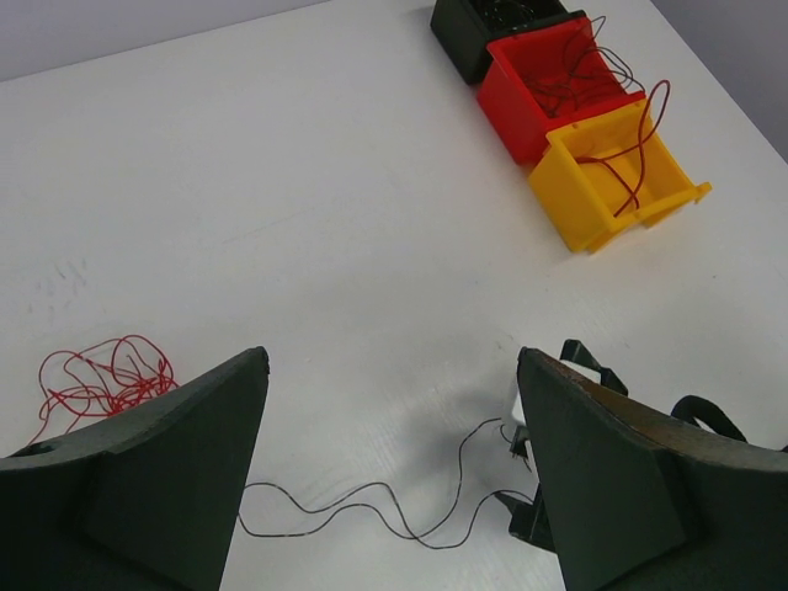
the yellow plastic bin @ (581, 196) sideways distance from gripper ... right 183 mm
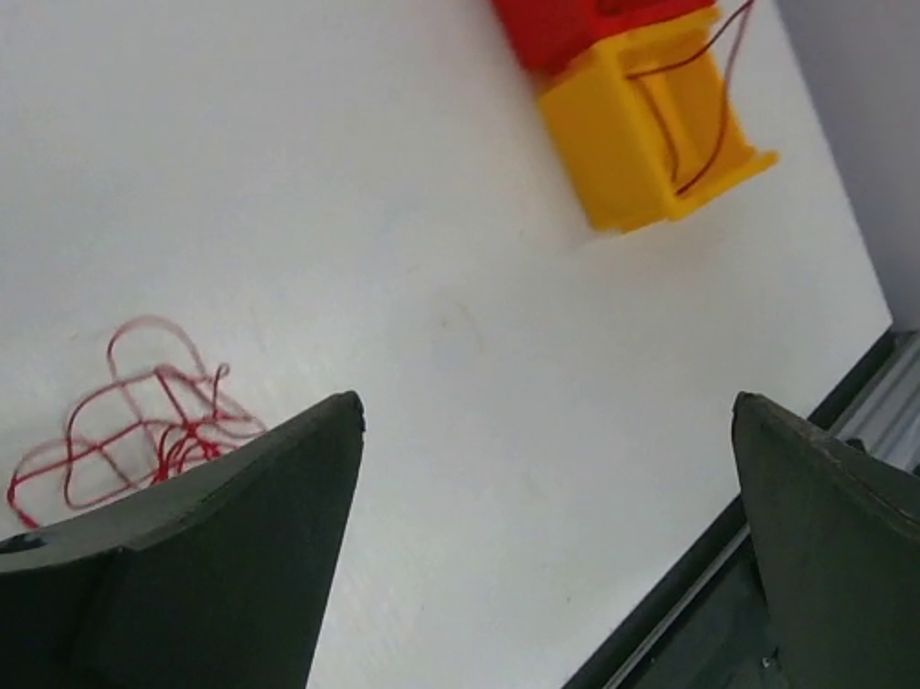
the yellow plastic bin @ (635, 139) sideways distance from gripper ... right 52 mm
